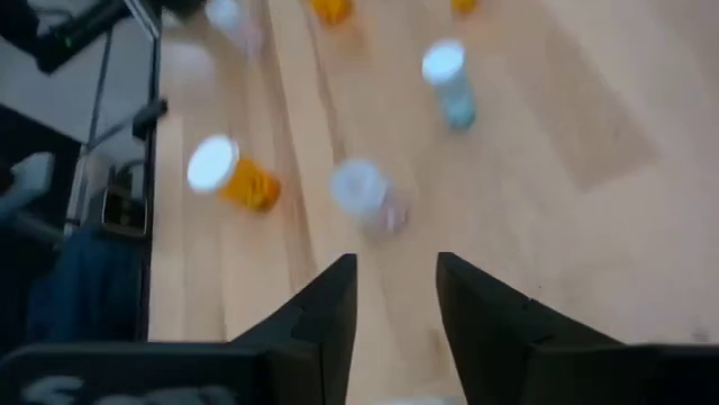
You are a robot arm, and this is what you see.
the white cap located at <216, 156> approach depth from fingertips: 174 millimetres.
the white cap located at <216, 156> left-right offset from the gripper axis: Left by 121 millimetres.
